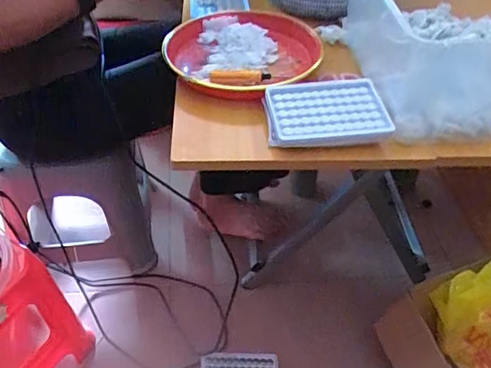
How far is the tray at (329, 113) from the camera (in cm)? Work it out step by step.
Opposite edges: (266, 121), (387, 110)
Actual span ≈ 14.3 cm
Apparent span = √((387 − 266)² + (121 − 110)²) = 121 px
Focal length ≈ 490 px
Distance = focal length × actual span ÷ apparent span = 490 × 14.3 ÷ 121 = 57.9 cm
